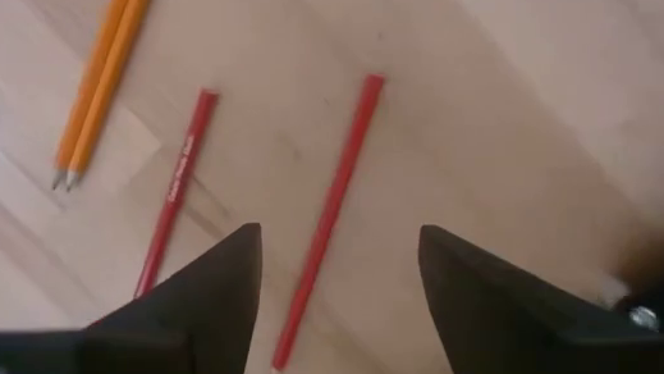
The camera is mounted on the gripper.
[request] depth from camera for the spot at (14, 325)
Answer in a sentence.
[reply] The scene depth at the spot at (14, 325) is 9.1 in.
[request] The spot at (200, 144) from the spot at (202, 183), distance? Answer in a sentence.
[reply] Taking depth into account, the spot at (200, 144) and the spot at (202, 183) are 0.8 in apart.
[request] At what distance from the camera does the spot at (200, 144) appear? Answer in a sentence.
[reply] The estimated depth of the spot at (200, 144) from the camera is 7.5 in.
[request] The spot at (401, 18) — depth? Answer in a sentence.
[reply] The distance between the lens and the spot at (401, 18) is 6.7 in.
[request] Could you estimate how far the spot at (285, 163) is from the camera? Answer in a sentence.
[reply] Relative to the camera, the spot at (285, 163) sits at a depth of 7.5 in.
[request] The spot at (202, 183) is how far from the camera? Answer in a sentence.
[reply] The scene depth at the spot at (202, 183) is 7.7 in.
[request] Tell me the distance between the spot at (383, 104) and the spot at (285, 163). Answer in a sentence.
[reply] A string stretched from the spot at (383, 104) to the spot at (285, 163) would measure 2.0 in.
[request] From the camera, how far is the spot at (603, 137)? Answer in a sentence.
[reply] The depth of the spot at (603, 137) is 7.0 in.
